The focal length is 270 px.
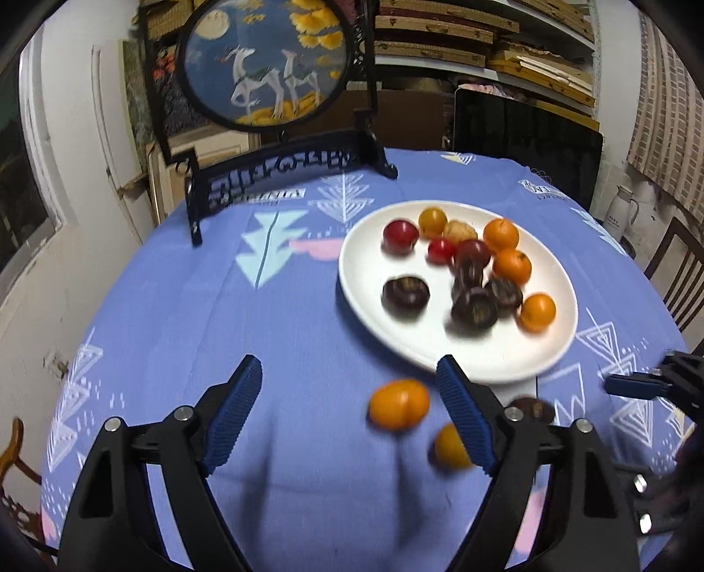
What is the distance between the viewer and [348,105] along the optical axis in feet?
3.21

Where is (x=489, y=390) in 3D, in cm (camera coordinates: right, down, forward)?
(5.0, 3.6, 8.1)

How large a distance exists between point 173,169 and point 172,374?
4.164 feet

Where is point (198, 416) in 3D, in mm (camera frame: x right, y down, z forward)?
(-47, 40, 68)

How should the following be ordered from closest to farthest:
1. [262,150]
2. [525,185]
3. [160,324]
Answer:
[160,324], [262,150], [525,185]

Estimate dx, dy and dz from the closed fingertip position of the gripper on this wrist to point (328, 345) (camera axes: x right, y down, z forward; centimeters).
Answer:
(-1.6, 1.2, 9.4)

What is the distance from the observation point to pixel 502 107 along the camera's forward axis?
84.6 centimetres

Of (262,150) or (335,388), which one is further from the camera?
(262,150)

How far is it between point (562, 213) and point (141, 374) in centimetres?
67.7

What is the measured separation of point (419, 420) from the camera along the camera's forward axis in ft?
0.52

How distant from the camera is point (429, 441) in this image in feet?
0.53

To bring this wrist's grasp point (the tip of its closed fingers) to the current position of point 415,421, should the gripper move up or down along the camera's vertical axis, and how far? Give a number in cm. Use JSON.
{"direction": "down", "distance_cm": 5.1}

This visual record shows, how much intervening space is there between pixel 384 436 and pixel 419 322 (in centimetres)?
10.4

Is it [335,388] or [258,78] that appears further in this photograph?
[258,78]

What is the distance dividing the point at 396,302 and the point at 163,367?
226 mm

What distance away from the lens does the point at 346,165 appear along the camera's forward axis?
506mm

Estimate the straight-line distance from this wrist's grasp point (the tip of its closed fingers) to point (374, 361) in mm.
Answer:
87

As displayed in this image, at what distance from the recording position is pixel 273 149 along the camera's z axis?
40.5 centimetres

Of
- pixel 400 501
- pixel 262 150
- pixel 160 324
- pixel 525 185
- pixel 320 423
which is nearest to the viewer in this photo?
pixel 400 501

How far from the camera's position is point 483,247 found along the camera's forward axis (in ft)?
0.82

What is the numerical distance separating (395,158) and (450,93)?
791mm

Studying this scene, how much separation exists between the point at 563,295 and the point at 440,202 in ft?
0.64

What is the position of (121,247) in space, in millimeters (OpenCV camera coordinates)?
(-1103, -205, 962)

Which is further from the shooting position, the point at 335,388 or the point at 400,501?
the point at 335,388

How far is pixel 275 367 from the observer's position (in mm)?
210

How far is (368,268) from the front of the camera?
270 millimetres

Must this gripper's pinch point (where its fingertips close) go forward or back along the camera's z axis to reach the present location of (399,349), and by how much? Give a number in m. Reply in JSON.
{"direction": "forward", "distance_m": 0.050}
